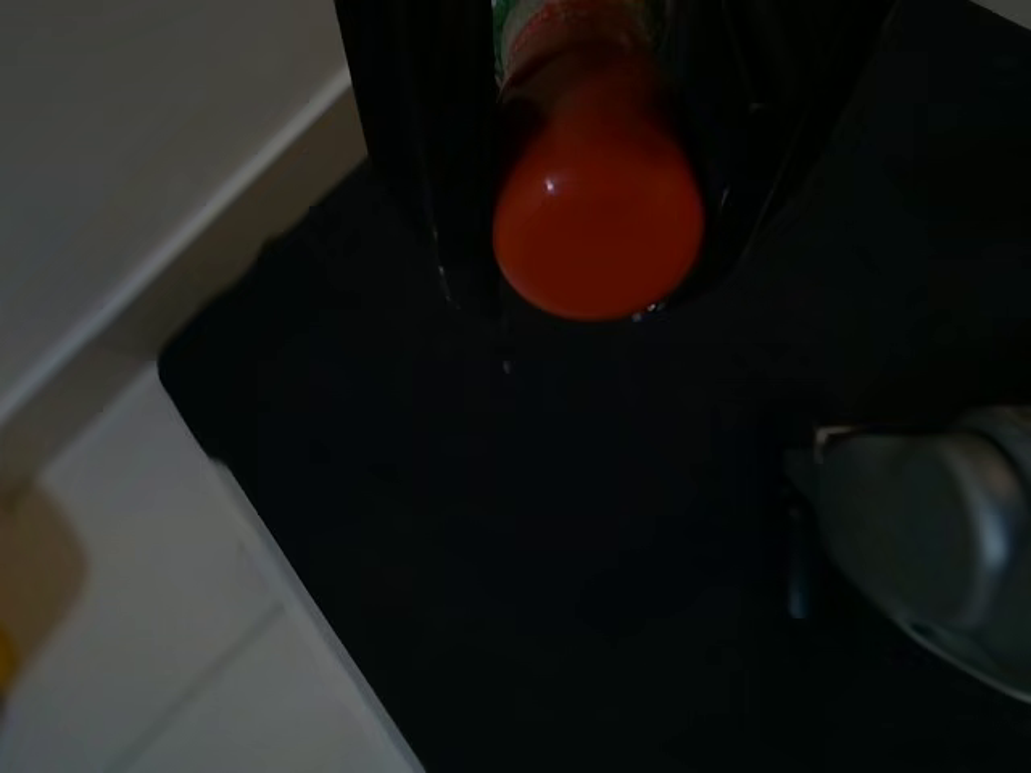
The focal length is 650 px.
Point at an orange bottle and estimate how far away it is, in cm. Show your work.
Pixel: (600, 218)
Edges: (508, 160), (687, 160)
Apparent size = 687 - 508 = 179 px
Real size ≈ 1.9 cm
Depth = focal length · real size / apparent size = 650 · 1.9 / 179 = 6.9 cm
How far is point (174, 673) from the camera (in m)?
0.38
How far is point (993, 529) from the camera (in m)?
0.20
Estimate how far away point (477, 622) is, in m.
0.34
